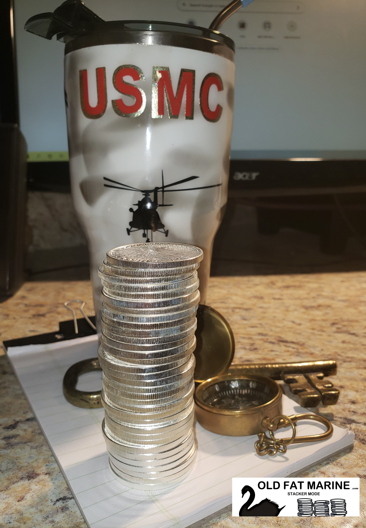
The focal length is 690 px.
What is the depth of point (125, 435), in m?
0.289
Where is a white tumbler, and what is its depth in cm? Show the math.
Location: (149, 135)
Opposite edges: (99, 327), (149, 23)
Span in the image = √((149 - 99)² + (327 - 23)²) = 308 px
Actual span ≈ 16.0 cm
Depth = focal length · actual span / span in the image = 690 · 16.0 / 308 = 35.8 cm
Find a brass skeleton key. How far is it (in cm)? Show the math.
Location: (312, 388)
Opposite edges: (281, 377), (337, 398)
Span in the image = √((337 - 281)² + (398 - 377)²) = 60 px
Actual span ≈ 3.0 cm
Depth = focal length · actual span / span in the image = 690 · 3.0 / 60 = 34.5 cm
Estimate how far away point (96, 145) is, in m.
0.355
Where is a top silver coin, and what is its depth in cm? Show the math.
Location: (154, 255)
Opposite edges: (106, 256), (203, 254)
Span in the image = √((203 - 106)² + (256 - 254)²) = 97 px
Actual span ≈ 4.1 cm
Depth = focal length · actual span / span in the image = 690 · 4.1 / 97 = 29.2 cm
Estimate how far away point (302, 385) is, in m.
0.352
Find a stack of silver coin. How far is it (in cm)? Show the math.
Location: (149, 360)
Opposite edges: (149, 489), (151, 242)
Span in the image = √((151 - 149)² + (489 - 242)²) = 247 px
Actual span ≈ 10.3 cm
Depth = focal length · actual span / span in the image = 690 · 10.3 / 247 = 28.8 cm
